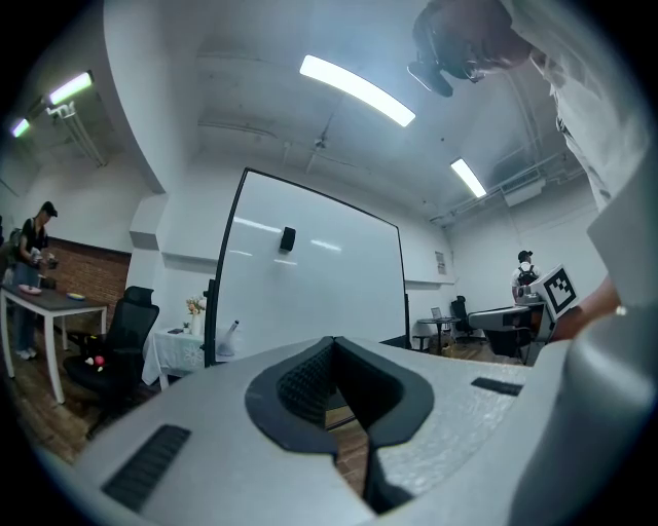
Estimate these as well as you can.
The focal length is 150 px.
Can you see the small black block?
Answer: Yep
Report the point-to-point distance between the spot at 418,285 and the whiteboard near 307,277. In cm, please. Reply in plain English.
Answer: Straight-line distance, the spot at 418,285 to the whiteboard near 307,277: 290.0 cm.
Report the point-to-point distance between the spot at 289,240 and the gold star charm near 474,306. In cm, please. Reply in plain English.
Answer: I can't answer that: there isn't a gold star charm in the photo.
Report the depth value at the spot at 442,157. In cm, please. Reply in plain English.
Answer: In camera coordinates, the spot at 442,157 has a depth of 209.3 cm.
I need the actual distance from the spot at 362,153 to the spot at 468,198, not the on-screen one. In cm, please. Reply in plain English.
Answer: Between the spot at 362,153 and the spot at 468,198, the distance is 288.5 cm.
